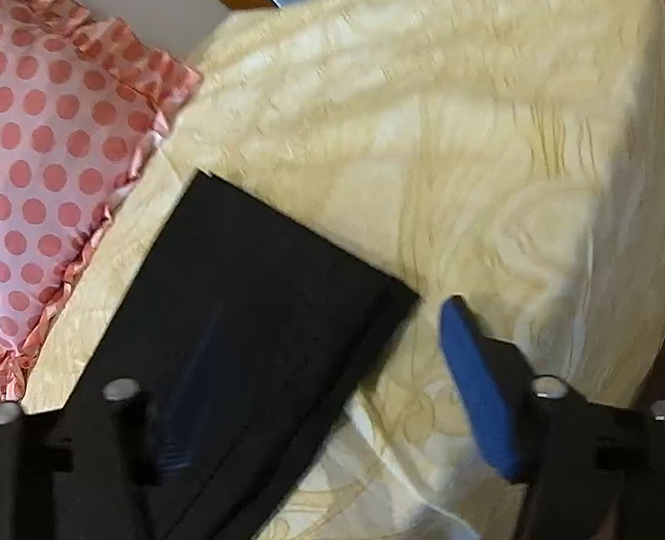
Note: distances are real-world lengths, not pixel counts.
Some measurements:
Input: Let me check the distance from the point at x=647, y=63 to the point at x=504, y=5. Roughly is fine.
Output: Approx. 8 cm.
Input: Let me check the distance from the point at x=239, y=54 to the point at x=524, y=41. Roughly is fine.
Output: Approx. 28 cm.
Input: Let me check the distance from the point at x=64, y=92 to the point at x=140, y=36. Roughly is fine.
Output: Approx. 24 cm.
